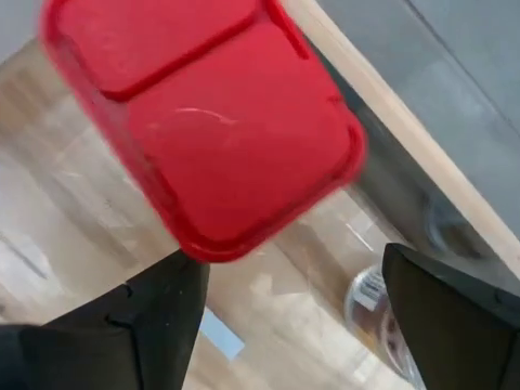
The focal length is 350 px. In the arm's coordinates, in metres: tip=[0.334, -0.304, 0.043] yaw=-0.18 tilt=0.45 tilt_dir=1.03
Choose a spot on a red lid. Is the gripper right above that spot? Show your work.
Red lid: pixel (206, 129)
Spot straight below the gripper: (270, 245)
Offset right in the picture ≈ -0.029 m
Offset up in the picture ≈ 0.029 m
Picture right, in the arm's axes = (cos(yaw), sin(yaw)) = (cos(-0.18), sin(-0.18)) = (0.984, -0.179)
Picture up, in the arm's axes = (-sin(yaw), cos(yaw)) = (0.179, 0.984)
Move = offset right × picture right + offset up × picture up = -0.029 × (0.984, -0.179) + 0.029 × (0.179, 0.984) = (-0.023, 0.034) m
Target = tip + move = (0.334, -0.304) + (-0.023, 0.034) = (0.311, -0.270) m
Distance to move = √((-0.023)² + 0.034²) = 0.041 m
Lined up (within 0.02 m)? 0.041 ≥ 0.02, so no
